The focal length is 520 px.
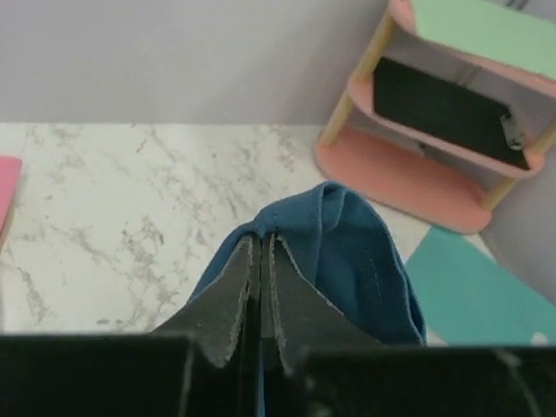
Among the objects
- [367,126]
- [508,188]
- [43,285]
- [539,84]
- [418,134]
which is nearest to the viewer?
[43,285]

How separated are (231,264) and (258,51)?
860mm

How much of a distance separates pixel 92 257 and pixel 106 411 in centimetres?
77.4

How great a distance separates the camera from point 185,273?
79.2 centimetres

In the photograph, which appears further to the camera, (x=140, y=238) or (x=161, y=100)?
(x=161, y=100)

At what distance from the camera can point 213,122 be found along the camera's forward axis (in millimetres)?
1026

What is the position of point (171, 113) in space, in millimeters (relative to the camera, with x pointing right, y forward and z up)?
(-204, 968, 182)

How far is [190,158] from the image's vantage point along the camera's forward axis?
3.113ft

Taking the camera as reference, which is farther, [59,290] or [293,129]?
[293,129]

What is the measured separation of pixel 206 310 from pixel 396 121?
33.17 inches

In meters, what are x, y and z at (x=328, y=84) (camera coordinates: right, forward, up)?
(0.104, 1.055, 0.258)

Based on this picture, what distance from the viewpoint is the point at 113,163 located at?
2.890 ft

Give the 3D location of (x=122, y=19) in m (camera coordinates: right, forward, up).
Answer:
(-0.243, 0.779, 0.296)

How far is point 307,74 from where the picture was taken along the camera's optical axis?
101.1 centimetres

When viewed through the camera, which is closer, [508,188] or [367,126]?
[508,188]

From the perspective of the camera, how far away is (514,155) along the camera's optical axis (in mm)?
936

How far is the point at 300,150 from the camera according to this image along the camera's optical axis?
106.5 centimetres

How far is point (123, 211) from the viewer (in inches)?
32.53

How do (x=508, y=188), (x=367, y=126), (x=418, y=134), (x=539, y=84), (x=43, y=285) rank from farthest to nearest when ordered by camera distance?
(x=367, y=126)
(x=508, y=188)
(x=418, y=134)
(x=539, y=84)
(x=43, y=285)

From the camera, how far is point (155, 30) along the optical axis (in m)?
0.816

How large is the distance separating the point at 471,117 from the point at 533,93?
0.131m

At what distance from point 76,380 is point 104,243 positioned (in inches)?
31.00

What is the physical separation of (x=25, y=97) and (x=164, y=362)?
0.923 metres
